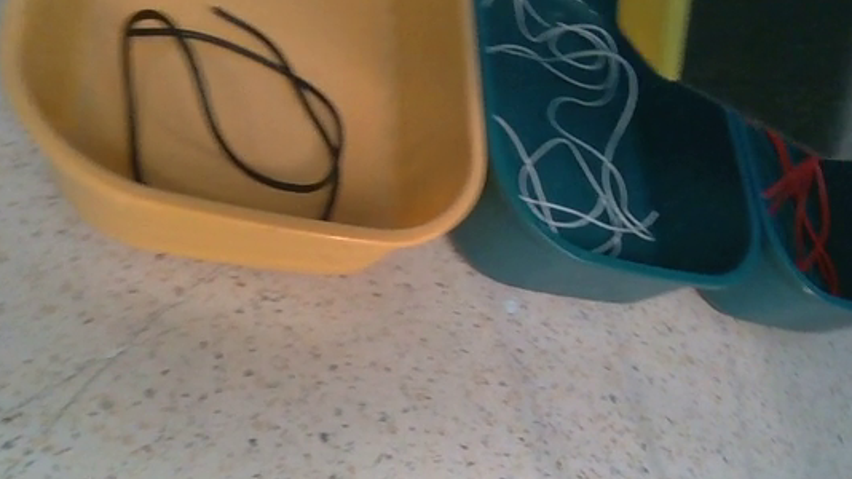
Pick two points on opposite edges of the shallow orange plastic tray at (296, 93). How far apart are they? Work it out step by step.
True size ≈ 16.3 cm
Edge pixels: (10, 93), (479, 93)
Size in the image = 479 − 10 = 469 px
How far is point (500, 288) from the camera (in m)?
0.311
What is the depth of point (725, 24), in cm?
11.4
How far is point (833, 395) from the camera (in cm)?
40.7
